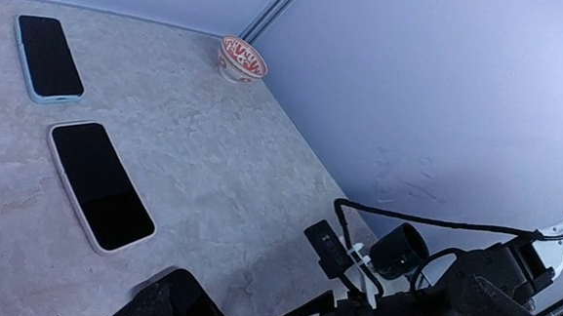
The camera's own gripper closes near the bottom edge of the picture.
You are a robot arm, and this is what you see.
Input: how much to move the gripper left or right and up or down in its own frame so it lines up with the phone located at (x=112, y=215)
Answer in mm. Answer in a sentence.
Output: Move the gripper 195 mm left and 113 mm down.
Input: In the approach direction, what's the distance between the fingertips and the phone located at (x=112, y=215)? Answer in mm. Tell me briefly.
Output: 166 mm in the pointing direction.
